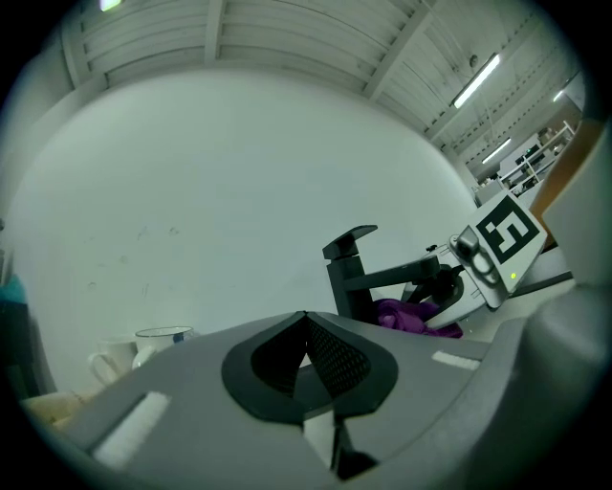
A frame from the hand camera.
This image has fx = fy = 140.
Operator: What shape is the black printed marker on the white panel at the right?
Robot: The printed marker is square.
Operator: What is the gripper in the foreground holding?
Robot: The foreground gripper isn't holding anything.
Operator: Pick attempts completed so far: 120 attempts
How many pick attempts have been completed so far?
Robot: 120 attempts
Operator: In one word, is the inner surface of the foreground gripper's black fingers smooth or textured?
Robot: Textured
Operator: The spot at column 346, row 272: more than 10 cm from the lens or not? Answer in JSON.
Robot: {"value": true}
